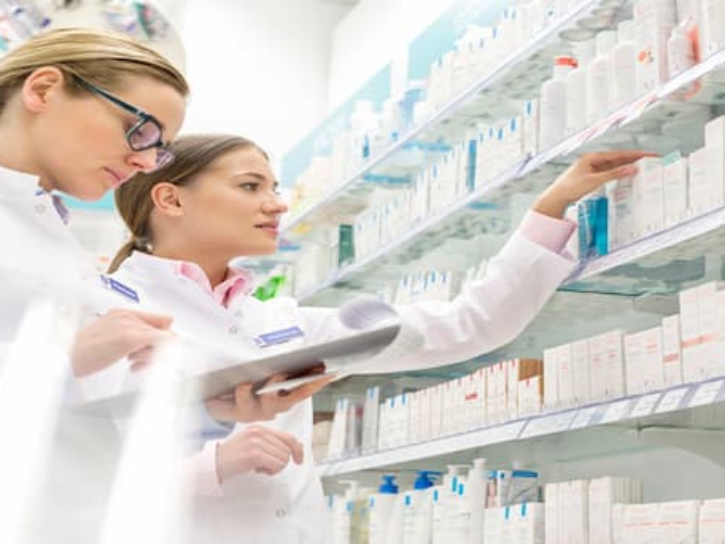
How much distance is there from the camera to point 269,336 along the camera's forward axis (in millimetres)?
2559

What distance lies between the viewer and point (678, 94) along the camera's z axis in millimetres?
2658

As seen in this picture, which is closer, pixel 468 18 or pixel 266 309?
pixel 266 309

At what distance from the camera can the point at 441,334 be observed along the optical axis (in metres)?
2.69

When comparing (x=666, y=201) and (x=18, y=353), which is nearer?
(x=18, y=353)

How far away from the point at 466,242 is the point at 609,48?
1.58 m

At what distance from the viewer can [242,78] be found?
7.37 meters

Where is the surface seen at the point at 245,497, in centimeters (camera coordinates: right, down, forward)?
(-23, 43, 234)

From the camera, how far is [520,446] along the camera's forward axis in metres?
3.92

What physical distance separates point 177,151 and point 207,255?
283mm

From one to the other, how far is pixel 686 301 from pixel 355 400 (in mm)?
2386

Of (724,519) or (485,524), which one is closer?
(724,519)

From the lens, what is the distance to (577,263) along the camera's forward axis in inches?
113

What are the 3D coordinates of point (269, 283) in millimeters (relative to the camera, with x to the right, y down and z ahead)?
(-453, 58, 5918)

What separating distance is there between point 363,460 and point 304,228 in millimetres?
1589

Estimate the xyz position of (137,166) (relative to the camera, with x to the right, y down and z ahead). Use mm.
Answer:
(-332, -156, 1797)

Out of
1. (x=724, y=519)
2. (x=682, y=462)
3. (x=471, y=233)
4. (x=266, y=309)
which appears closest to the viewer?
(x=724, y=519)

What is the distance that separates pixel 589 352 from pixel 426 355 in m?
0.42

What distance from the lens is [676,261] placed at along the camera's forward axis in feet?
9.15

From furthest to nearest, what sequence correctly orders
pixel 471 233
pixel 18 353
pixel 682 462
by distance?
pixel 471 233 > pixel 682 462 > pixel 18 353

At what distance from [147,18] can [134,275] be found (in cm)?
333

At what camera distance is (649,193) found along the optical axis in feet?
8.74

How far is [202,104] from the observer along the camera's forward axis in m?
7.23
